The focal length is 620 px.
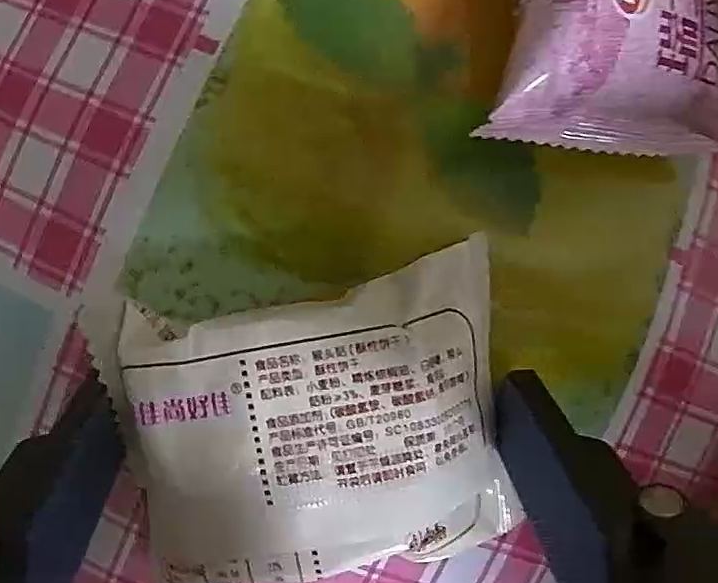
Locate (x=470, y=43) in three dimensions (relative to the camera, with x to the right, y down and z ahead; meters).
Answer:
(0.026, -0.055, 0.128)

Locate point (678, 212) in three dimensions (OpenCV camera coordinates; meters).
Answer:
(0.078, -0.017, 0.133)

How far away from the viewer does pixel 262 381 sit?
10.6cm

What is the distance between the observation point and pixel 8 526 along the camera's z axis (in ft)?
0.229

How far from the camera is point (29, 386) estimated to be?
12.0cm

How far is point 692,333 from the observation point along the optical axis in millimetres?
134

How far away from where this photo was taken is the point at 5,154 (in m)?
0.118

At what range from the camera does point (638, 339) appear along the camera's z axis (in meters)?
0.133

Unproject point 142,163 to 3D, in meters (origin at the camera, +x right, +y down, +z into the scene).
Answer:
(-0.046, -0.027, 0.122)

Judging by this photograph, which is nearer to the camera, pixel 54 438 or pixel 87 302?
pixel 54 438

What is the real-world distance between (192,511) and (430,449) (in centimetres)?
4.5

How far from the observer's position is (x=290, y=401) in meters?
0.106

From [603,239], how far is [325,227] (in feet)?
0.206

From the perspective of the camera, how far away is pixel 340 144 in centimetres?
12.6

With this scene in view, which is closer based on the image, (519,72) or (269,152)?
(519,72)

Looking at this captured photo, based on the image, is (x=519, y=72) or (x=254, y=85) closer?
(x=519, y=72)

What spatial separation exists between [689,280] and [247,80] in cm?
11.3

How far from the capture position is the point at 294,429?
106 millimetres

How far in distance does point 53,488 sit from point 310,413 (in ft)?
0.151

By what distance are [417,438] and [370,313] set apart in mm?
25
